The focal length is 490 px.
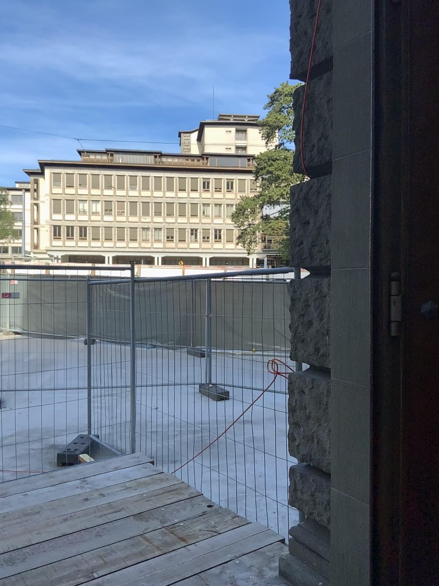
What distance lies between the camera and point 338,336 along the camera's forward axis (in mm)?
2297

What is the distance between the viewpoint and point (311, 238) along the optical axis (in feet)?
8.04

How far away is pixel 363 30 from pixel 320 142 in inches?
21.2

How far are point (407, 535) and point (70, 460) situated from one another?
381cm

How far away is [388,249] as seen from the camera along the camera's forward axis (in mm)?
1822

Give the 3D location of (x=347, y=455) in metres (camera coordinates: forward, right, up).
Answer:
(2.20, 0.58, -0.76)

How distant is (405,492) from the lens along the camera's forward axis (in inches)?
67.7

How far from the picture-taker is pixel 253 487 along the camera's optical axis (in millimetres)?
4418

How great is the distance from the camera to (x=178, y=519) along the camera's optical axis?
10.8 feet

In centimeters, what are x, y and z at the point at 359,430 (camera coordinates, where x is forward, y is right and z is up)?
(213, 61, -63)

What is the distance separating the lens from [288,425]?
265 cm

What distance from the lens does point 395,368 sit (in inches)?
71.2

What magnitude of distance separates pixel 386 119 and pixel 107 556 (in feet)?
8.99

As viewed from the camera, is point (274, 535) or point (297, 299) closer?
point (297, 299)

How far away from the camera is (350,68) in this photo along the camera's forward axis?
6.96ft

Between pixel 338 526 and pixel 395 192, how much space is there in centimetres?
151

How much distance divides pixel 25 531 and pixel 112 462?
4.37 ft

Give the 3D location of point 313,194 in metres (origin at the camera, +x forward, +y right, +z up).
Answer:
(2.40, 0.47, 0.45)

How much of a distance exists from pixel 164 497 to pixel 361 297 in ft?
7.84
